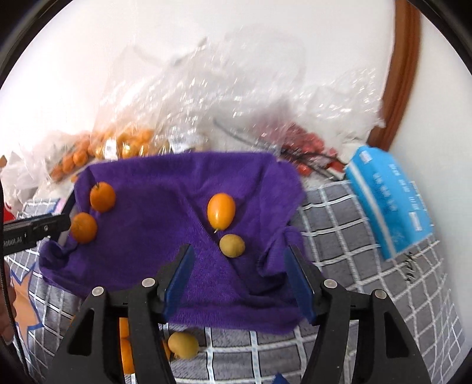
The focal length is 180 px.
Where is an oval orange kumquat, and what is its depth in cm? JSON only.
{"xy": [221, 211], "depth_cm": 19.2}
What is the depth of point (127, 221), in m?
0.206
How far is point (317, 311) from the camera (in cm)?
6.1
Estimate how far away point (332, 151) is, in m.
0.279
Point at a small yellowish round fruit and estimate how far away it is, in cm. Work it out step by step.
Position in the image: (232, 245)
Opposite edges: (219, 246), (245, 246)
Size in pixels = 245 − 219 = 26 px
Actual size ≈ 2.6 cm
Depth = focal length × actual size / size in pixels = 180 × 2.6 / 26 = 18.0 cm
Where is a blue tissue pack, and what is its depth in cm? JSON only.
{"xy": [389, 201], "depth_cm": 16.4}
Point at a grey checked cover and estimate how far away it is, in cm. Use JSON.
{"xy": [354, 236], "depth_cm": 18.9}
